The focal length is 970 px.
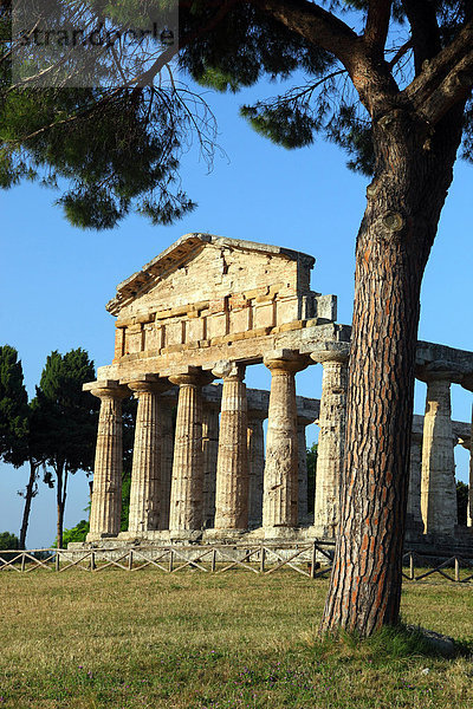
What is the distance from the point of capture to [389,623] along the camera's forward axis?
1234 centimetres

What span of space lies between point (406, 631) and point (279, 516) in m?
18.6

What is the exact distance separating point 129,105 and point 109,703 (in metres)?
11.6

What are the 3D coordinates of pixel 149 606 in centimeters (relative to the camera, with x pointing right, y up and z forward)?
(-177, -515, 1970)

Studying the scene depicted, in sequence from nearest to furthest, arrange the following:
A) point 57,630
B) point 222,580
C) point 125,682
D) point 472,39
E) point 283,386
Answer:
point 125,682
point 472,39
point 57,630
point 222,580
point 283,386

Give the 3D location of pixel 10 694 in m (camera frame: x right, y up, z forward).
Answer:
(-2.57, -3.85, 10.96)

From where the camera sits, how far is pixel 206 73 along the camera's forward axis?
19.5m

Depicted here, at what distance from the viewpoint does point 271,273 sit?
109 ft

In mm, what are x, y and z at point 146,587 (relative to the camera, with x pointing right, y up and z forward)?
(-2199, -5677, 23500)

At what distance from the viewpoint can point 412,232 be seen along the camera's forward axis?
526 inches

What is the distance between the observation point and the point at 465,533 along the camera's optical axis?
33.6 meters

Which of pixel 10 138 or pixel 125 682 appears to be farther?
pixel 10 138

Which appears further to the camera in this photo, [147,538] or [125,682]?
[147,538]

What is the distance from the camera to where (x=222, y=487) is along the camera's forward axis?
33031 millimetres

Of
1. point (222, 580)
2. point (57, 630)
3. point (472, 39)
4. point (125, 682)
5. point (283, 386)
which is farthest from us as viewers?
point (283, 386)

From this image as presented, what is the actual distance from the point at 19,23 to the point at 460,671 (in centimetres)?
1268

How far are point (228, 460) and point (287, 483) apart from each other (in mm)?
2770

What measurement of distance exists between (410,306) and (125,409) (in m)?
42.9

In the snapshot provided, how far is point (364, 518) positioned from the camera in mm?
12531

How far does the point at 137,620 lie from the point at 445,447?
18.5 metres

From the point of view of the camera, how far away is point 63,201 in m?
20.1

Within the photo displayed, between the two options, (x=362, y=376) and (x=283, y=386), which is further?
(x=283, y=386)

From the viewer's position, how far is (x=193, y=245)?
36125 millimetres
